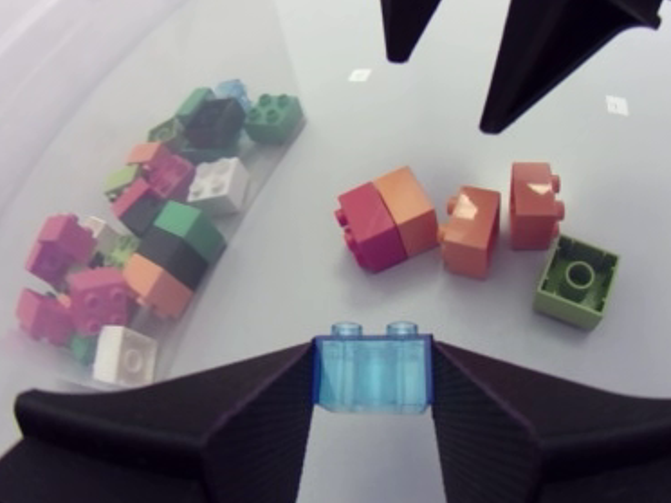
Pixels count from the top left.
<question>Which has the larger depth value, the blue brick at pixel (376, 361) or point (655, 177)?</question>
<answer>point (655, 177)</answer>
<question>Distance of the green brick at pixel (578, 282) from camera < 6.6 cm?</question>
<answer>no</answer>
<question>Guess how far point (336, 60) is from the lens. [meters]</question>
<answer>0.325 m</answer>
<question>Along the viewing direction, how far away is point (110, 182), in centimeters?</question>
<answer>15.8 cm</answer>
